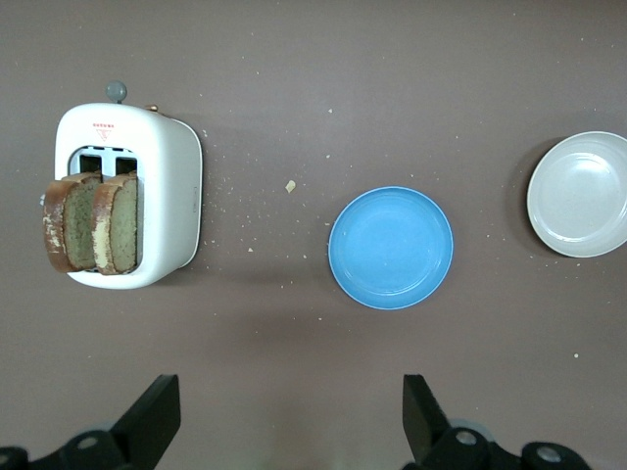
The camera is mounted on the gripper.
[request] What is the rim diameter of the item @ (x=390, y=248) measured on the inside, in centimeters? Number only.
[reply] 18.6
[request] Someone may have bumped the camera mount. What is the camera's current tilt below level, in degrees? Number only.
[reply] 81
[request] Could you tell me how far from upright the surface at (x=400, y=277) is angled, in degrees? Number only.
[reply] 89
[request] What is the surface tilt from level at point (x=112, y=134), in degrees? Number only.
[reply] 4
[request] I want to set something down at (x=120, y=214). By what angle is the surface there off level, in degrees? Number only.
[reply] 84
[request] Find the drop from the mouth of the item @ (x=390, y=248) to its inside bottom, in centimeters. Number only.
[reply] 1.5
